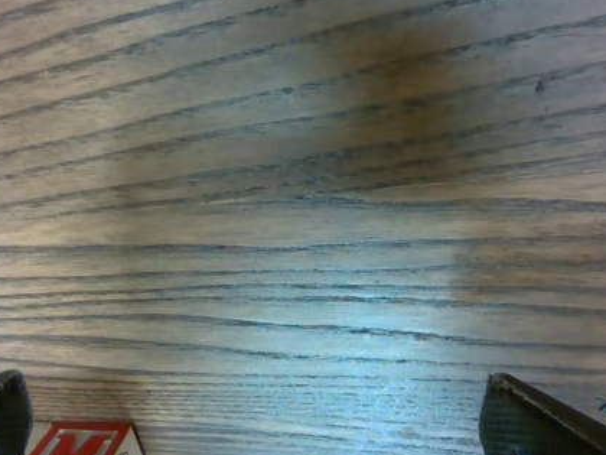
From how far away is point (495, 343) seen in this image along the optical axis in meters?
0.121

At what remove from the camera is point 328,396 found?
0.133 meters

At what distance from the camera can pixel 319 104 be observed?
103 millimetres

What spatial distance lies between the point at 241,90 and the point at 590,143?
73mm

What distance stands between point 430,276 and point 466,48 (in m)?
0.051

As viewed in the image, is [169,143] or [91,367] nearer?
[169,143]

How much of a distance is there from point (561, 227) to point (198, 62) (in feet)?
0.288

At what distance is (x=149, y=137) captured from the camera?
0.110m

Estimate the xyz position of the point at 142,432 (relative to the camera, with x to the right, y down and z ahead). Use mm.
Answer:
(-52, 67, 148)

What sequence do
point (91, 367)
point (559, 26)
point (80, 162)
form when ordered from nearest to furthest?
point (559, 26) < point (80, 162) < point (91, 367)

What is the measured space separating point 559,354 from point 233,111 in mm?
97

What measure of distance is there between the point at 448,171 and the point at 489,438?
0.181 ft

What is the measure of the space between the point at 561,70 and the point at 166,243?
9.6 cm

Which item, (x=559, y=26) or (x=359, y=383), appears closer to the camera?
(x=559, y=26)

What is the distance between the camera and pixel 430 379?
0.416ft

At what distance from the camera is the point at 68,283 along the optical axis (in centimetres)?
12.9

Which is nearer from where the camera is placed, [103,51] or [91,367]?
[103,51]

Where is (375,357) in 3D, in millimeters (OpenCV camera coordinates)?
(19, 34, 126)

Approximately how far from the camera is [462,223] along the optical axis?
0.361ft

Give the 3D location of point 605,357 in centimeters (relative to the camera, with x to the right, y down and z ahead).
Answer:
(7.1, 3.1, 11.9)

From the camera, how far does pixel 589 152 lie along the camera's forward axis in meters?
0.102

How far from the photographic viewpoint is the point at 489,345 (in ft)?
0.398

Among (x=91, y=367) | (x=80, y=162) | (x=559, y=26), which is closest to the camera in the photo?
(x=559, y=26)
